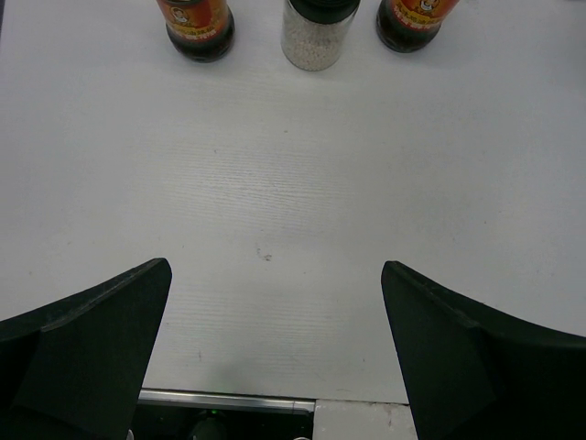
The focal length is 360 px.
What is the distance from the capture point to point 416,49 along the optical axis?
366 millimetres

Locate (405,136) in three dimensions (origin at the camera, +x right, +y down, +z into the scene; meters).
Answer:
(0.121, -0.093, 0.371)

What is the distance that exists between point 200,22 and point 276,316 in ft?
0.90

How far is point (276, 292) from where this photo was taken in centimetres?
35.7

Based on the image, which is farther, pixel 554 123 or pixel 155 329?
pixel 554 123

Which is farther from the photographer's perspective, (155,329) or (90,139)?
(90,139)

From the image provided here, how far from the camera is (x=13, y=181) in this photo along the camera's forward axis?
0.35m

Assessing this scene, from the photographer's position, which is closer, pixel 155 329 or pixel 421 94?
pixel 155 329

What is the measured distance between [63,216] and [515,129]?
47.5 cm

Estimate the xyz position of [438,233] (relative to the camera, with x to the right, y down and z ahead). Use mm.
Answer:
(154, 8, 369)

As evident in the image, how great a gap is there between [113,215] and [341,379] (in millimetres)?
280

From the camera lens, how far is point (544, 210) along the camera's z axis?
0.38 meters

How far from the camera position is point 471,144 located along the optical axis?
37.5 cm

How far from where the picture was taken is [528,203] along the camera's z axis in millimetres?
376

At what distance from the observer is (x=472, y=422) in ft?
0.26

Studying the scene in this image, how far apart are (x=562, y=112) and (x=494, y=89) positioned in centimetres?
7.9

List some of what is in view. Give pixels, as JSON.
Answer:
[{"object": "clear jar", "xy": [318, 31]}]

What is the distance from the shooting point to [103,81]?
0.35 meters
